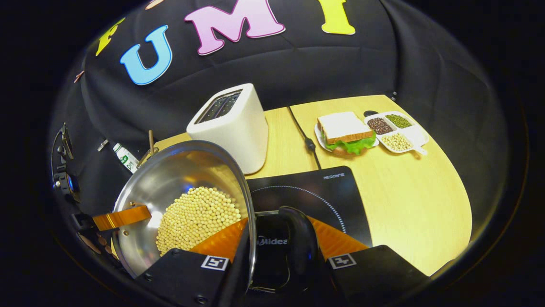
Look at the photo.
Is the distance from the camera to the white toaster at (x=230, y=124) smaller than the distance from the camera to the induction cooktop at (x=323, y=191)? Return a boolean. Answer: False
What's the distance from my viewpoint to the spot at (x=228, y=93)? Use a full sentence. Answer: The depth of the spot at (x=228, y=93) is 363 mm.
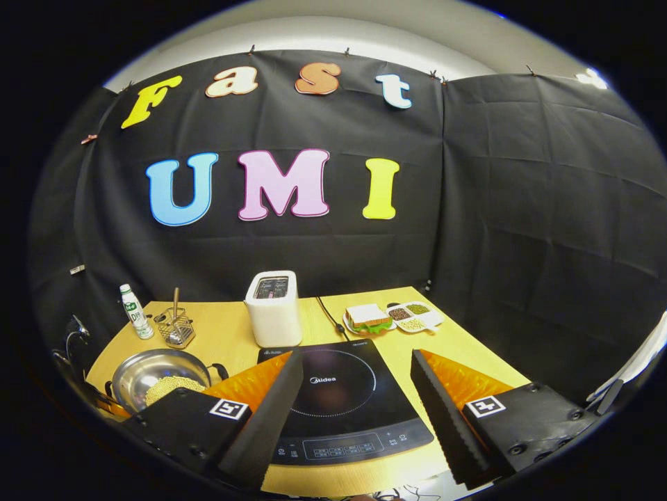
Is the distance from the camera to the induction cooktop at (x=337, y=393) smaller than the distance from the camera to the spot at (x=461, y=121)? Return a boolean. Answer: True
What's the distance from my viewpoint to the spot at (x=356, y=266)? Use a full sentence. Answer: The depth of the spot at (x=356, y=266) is 1006 mm.
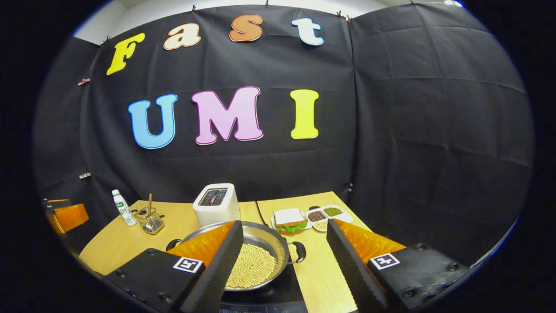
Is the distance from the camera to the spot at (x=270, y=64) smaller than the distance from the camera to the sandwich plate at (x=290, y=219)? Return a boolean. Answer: False
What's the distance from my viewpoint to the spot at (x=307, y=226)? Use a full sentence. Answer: The depth of the spot at (x=307, y=226) is 560 mm.
